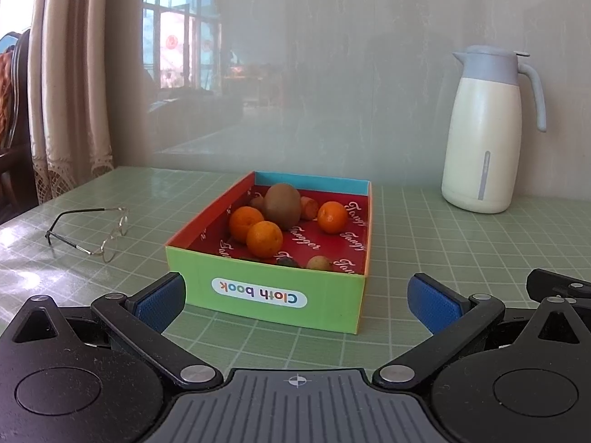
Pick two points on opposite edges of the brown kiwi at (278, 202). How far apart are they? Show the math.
Physical span ≈ 5.2 cm
Edges: (265, 192), (300, 218)
Apparent span = sqrt((300 - 265)^2 + (218 - 192)^2) = 44 px
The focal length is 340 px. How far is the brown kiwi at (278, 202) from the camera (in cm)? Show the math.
Depth = focal length * physical span / apparent span = 340 * 5.2 / 44 = 40.2 cm
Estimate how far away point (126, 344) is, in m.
0.069
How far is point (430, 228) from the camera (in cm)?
44.2
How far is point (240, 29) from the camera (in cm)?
60.9
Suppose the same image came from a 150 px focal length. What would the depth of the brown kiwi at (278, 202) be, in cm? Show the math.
Depth = focal length * physical span / apparent span = 150 * 5.2 / 44 = 17.7 cm
